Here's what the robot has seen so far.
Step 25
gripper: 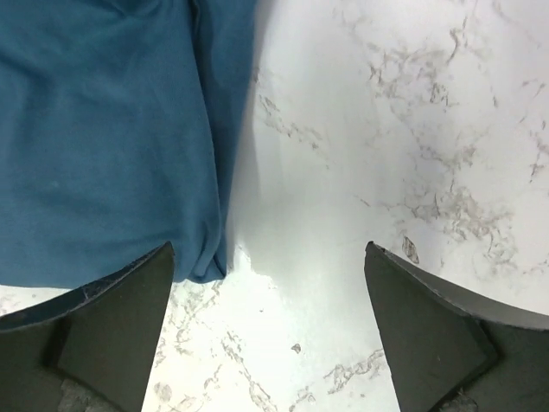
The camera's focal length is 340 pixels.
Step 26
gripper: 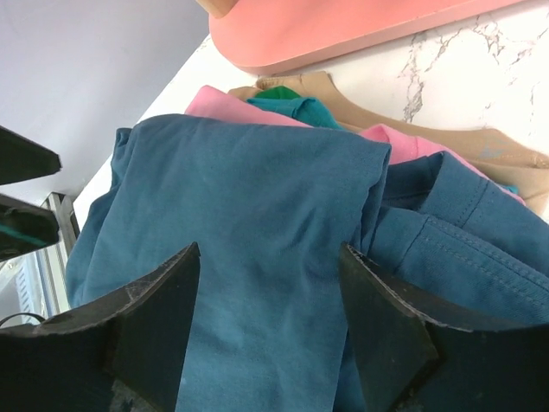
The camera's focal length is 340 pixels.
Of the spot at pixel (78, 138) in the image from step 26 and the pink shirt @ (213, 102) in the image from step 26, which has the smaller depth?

the pink shirt @ (213, 102) in the image from step 26

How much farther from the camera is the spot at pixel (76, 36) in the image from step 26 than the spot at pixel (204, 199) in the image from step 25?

20.2 cm

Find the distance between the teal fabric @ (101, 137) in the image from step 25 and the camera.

18.2 cm

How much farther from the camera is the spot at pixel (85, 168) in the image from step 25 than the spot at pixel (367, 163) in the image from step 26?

5.2 cm

